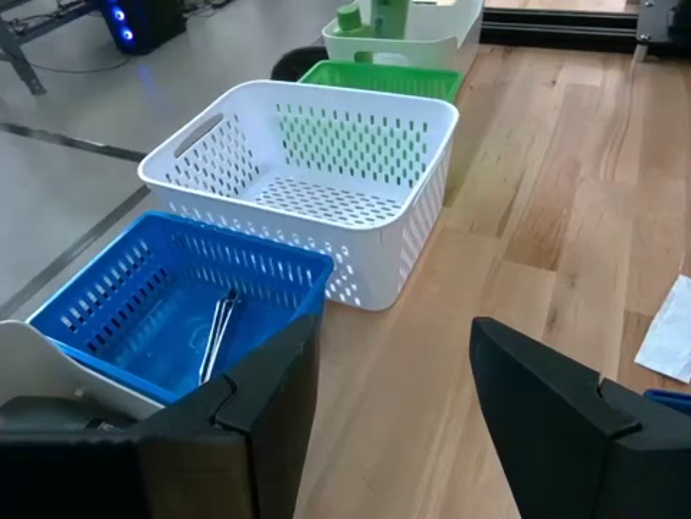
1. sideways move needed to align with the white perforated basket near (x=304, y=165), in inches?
left 2.3
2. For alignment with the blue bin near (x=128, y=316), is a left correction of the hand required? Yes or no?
yes
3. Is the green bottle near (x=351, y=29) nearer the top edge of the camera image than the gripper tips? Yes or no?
yes
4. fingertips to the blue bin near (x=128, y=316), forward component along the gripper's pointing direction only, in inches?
7.6
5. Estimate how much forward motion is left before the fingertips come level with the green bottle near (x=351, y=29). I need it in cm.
42.0
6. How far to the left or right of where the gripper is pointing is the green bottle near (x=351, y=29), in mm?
left 17
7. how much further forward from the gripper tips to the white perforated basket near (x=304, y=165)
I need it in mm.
334
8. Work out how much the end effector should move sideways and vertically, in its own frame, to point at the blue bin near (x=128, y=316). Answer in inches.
left 6.7 and down 3.5
